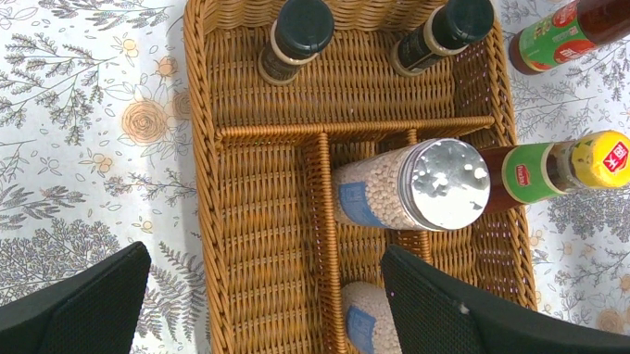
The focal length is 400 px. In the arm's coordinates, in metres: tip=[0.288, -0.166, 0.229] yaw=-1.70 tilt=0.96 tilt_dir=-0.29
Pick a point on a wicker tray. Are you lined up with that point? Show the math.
Wicker tray: pixel (277, 133)
Going straight down, the gripper lands at: (220, 239)
Gap right in the image ≈ 0.044 m
Gap up in the image ≈ 0.086 m
Image right, in the arm's axes = (cos(yaw), sin(yaw)) = (cos(-1.70), sin(-1.70)) = (-0.129, -0.992)
Image up, in the arm's axes = (-sin(yaw), cos(yaw)) = (0.992, -0.129)
Move = gap right * image right + gap up * image up = 0.044 * (-0.129, -0.992) + 0.086 * (0.992, -0.129) = (0.080, -0.055) m
Goal = tip + move = (0.288, -0.166) + (0.080, -0.055) = (0.368, -0.221) m
Distance to move = sqrt(0.080^2 + (-0.055)^2) = 0.097 m
Lined up (within 0.02 m)? 0.097 >= 0.02, so no
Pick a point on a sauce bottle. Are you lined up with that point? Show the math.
Sauce bottle: pixel (621, 6)
Going straight down, the gripper lands at: (220, 239)
Gap right in the image ≈ 0.330 m
Gap up in the image ≈ 0.200 m
Image right, in the arm's axes = (cos(yaw), sin(yaw)) = (cos(-1.70), sin(-1.70)) = (-0.129, -0.992)
Image up, in the arm's axes = (-sin(yaw), cos(yaw)) = (0.992, -0.129)
Move = gap right * image right + gap up * image up = 0.330 * (-0.129, -0.992) + 0.200 * (0.992, -0.129) = (0.156, -0.353) m
Goal = tip + move = (0.288, -0.166) + (0.156, -0.353) = (0.444, -0.519) m
Distance to move = sqrt(0.156^2 + (-0.353)^2) = 0.386 m
Lined up (within 0.02 m)? 0.386 >= 0.02, so no
